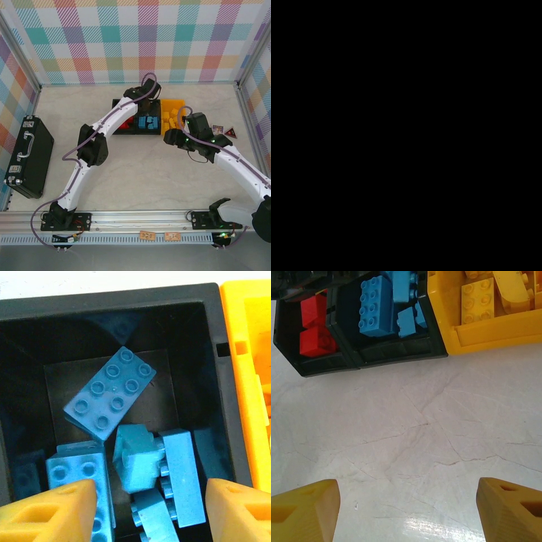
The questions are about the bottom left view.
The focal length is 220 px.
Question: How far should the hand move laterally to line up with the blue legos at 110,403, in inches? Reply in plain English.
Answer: The horizontal offset in the image from the tool tip to the blue legos at 110,403 is 1.0 inches left.

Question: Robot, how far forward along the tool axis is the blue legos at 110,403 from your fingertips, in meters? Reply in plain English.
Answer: Ignoring sideways offset, the blue legos at 110,403 is ahead of the fingertips along the gripper's axis by 0.062 meters.

